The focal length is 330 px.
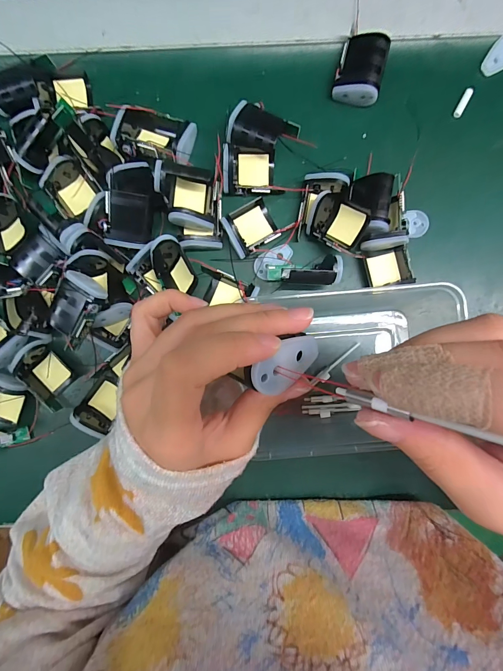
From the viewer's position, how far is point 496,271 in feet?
0.93

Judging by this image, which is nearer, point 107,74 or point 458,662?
point 458,662

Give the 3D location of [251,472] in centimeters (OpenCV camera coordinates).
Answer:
(0.0, 12.0, 29.0)

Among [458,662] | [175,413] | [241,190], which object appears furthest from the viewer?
[241,190]

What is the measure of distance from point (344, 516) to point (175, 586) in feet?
0.43

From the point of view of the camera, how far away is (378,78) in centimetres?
26.4

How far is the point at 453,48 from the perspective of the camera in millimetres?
277

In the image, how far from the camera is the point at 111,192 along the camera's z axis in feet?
0.82

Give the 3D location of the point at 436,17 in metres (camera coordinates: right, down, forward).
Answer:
(0.153, -0.262, 0.277)

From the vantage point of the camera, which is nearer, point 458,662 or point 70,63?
point 458,662

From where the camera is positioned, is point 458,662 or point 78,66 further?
point 78,66

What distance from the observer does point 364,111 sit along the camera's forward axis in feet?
0.92

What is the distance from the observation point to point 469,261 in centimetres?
28.3

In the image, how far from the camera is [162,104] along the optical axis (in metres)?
0.28

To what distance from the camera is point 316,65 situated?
28.0 cm

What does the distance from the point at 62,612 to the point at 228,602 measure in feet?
0.37

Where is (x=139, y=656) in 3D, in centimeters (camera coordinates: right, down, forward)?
(-6.1, 17.5, 18.0)

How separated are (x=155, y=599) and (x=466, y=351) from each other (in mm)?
236

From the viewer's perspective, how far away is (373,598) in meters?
0.20

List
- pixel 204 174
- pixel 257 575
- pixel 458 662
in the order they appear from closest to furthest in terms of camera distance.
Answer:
1. pixel 458 662
2. pixel 257 575
3. pixel 204 174

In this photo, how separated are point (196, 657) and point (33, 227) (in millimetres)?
303

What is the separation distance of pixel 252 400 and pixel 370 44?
290 mm

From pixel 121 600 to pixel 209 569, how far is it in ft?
0.25
